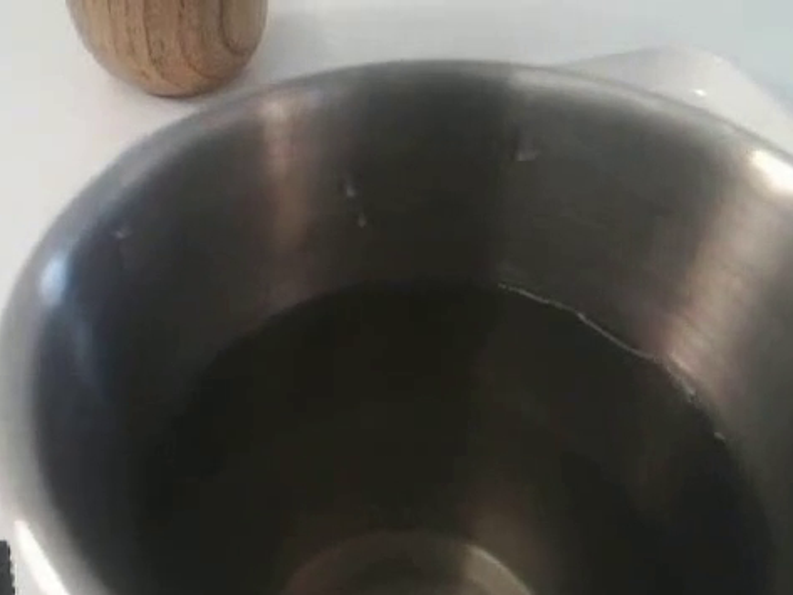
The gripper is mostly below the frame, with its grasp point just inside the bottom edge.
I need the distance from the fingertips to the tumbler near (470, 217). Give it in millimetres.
56
